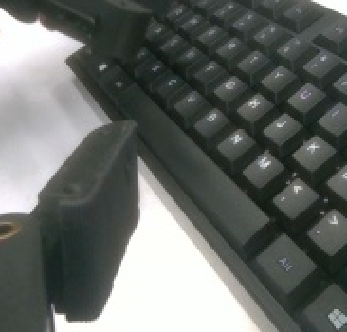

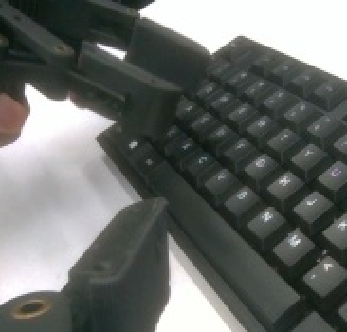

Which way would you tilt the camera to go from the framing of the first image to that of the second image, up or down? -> up
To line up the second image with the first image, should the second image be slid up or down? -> up
